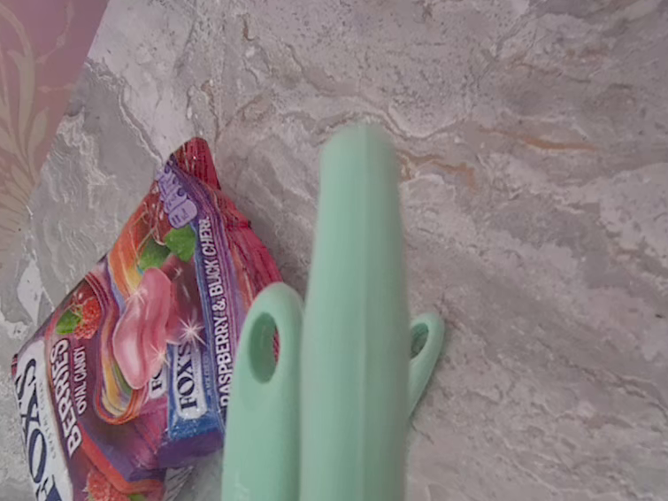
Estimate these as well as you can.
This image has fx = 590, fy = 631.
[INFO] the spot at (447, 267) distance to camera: 21.1 cm.
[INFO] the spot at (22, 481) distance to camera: 29.1 cm.
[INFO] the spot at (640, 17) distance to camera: 20.7 cm.
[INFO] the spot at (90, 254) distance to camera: 31.7 cm.
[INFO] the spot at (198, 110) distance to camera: 30.8 cm.
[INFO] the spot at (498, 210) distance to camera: 20.9 cm.
